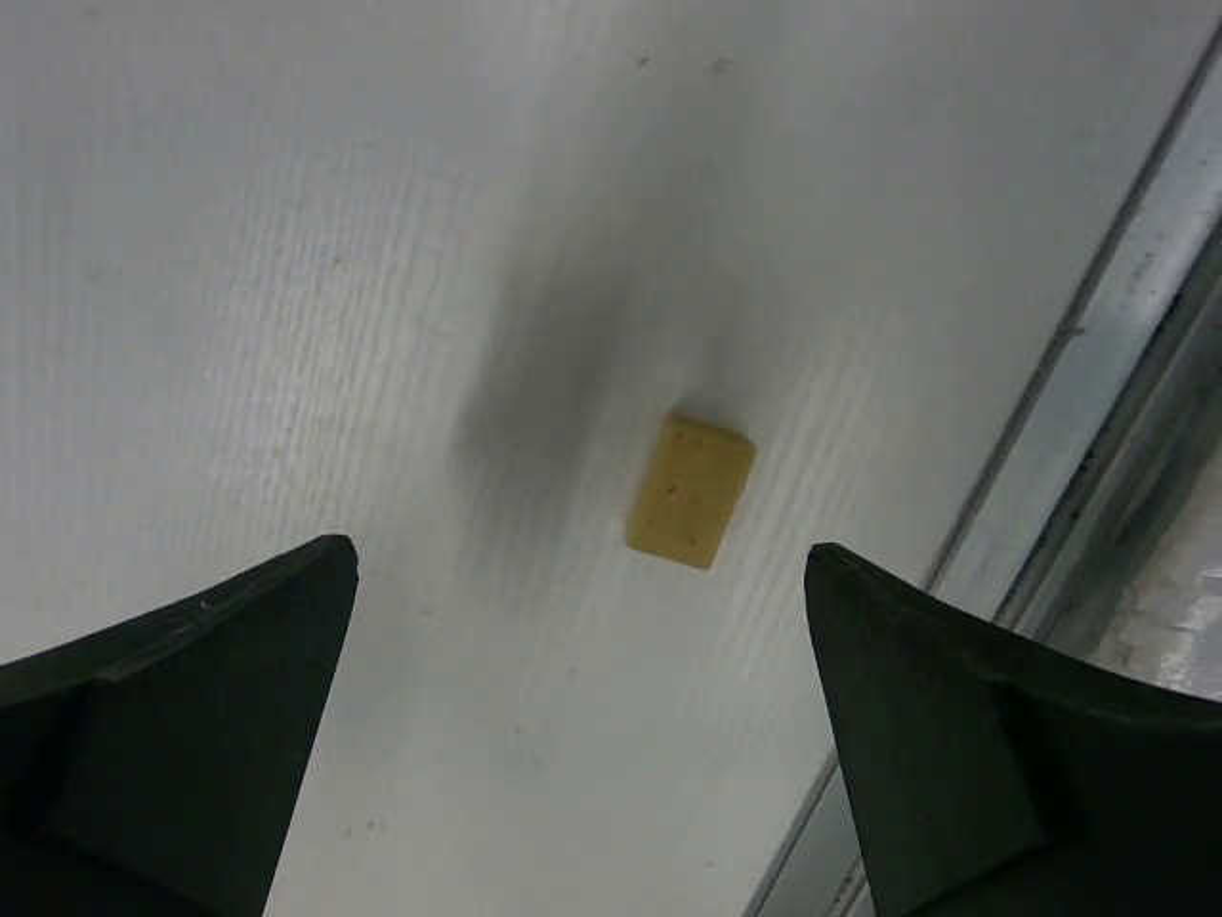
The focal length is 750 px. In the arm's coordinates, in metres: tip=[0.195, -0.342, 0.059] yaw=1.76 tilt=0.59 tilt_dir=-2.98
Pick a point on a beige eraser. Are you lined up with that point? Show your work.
Beige eraser: pixel (701, 463)
Spot straight below the gripper: (579, 494)
Gap right in the picture: about 0.028 m
Gap up in the picture: about 0.012 m
Picture right, in the arm's axes = (cos(yaw), sin(yaw)) = (cos(1.76), sin(1.76)) = (-0.188, 0.982)
Picture up, in the arm's axes = (-sin(yaw), cos(yaw)) = (-0.982, -0.188)
Move = gap right * picture right + gap up * picture up = 0.028 * (-0.188, 0.982) + 0.012 * (-0.982, -0.188) = (-0.017, 0.025) m
Goal = tip + move = (0.195, -0.342) + (-0.017, 0.025) = (0.178, -0.317) m
Distance to move = sqrt((-0.017)^2 + 0.025^2) = 0.030 m
Lined up (within 0.02 m)? 0.030 >= 0.02, so no
